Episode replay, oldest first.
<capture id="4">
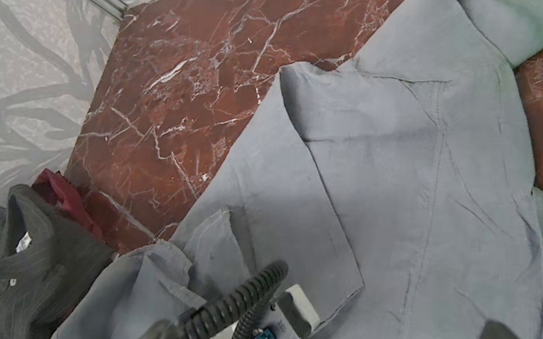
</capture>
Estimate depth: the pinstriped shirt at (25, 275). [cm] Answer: 61.0 cm
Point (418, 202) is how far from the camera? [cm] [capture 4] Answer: 37.9 cm
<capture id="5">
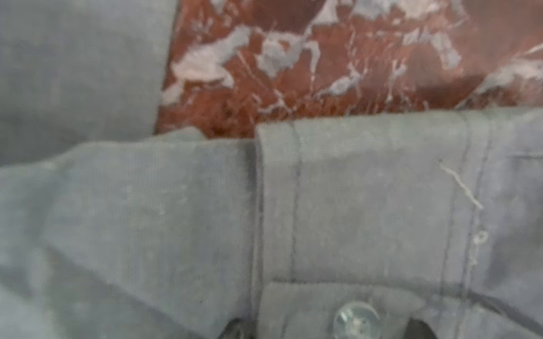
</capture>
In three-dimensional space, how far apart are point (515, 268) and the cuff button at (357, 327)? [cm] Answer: 4.0 cm
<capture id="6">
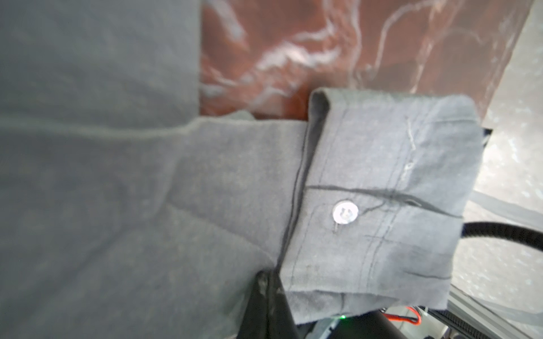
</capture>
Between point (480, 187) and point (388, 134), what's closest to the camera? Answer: point (388, 134)
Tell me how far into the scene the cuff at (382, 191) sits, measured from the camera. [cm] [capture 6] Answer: 8.3 cm
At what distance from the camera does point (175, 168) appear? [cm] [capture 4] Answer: 61.3 cm
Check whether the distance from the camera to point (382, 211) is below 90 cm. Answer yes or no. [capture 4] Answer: yes
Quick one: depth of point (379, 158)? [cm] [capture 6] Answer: 7.7 cm
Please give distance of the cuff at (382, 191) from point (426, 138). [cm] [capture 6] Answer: 2.8 cm
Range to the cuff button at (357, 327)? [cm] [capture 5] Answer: 9.6 cm
